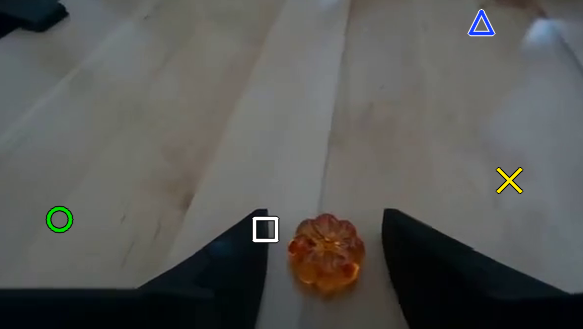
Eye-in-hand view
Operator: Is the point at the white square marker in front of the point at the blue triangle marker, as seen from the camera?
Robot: Yep.
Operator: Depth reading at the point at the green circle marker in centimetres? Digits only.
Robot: 10.6
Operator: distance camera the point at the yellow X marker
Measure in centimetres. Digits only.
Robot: 12.7
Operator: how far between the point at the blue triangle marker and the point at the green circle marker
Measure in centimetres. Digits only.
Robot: 25.8
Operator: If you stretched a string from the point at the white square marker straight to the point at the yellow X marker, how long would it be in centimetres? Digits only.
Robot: 9.9
